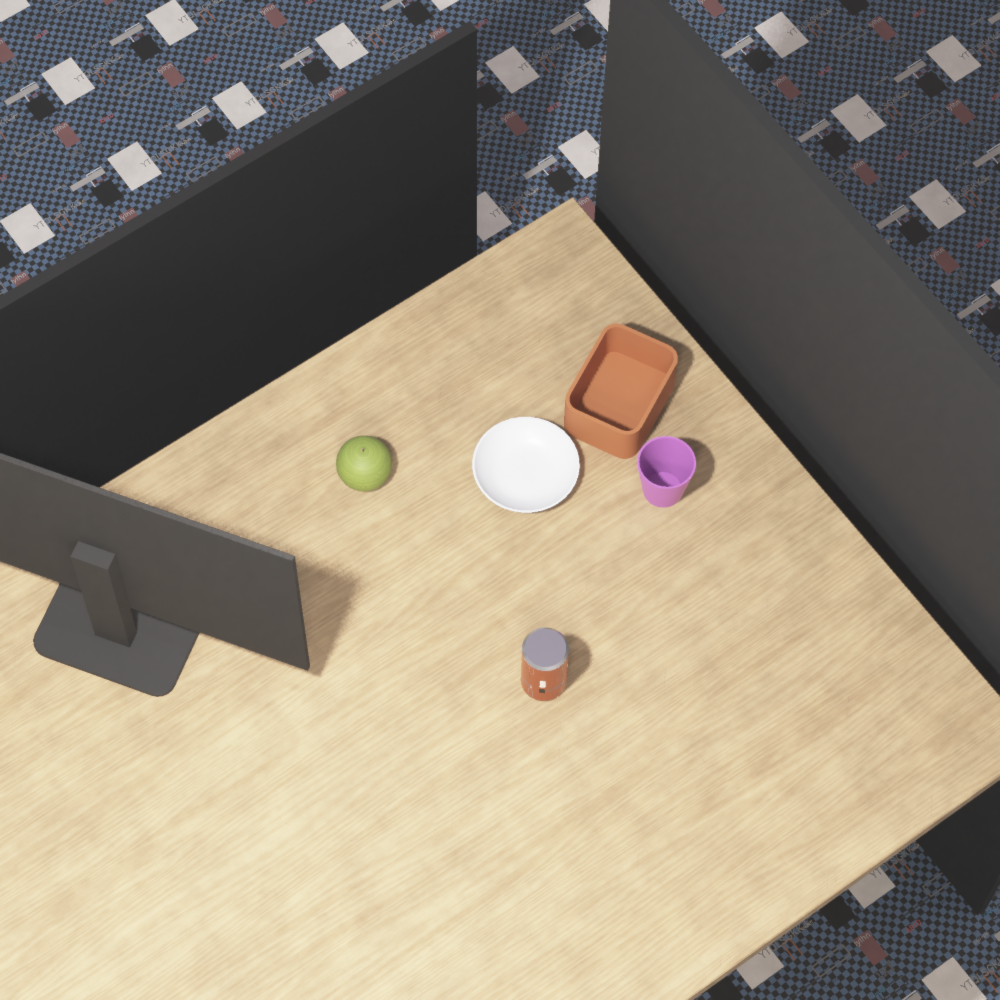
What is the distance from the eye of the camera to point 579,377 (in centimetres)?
413.0

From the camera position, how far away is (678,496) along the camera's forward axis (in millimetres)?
4095

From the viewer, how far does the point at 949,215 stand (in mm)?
5378

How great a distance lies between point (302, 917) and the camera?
3846 millimetres

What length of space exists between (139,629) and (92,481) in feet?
2.471

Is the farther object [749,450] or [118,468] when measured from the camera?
[118,468]

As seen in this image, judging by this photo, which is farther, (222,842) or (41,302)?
(41,302)

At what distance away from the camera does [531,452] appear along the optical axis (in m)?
4.160

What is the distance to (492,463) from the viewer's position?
4147mm

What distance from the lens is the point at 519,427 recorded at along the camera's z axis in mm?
4159

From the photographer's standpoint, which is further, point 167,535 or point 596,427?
point 596,427

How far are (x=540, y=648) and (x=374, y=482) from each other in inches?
15.23

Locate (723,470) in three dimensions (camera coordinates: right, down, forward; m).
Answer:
(0.333, -0.044, 4.153)

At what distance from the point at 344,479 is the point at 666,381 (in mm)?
498

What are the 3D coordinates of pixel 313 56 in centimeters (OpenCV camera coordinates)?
(-37.0, -88.0, 552.8)

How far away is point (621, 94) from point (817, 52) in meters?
1.519

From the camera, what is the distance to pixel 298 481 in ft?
13.582
